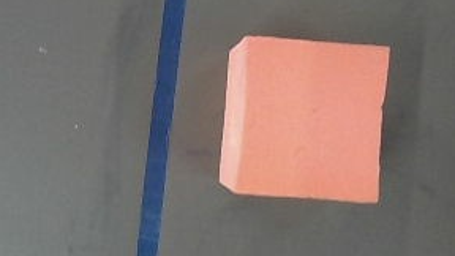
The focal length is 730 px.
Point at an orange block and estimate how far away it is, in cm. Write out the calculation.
Position in the image: (305, 100)
Opposite edges: (298, 196), (310, 42)
Span in the image = sqrt((310 - 298)**2 + (196 - 42)**2) = 154 px
Physical span ~ 6.1 cm
Distance = focal length * physical span / span in the image = 730 * 6.1 / 154 = 28.9 cm
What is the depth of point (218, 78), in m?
0.347
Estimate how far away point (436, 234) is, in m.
0.354
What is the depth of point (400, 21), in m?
0.349
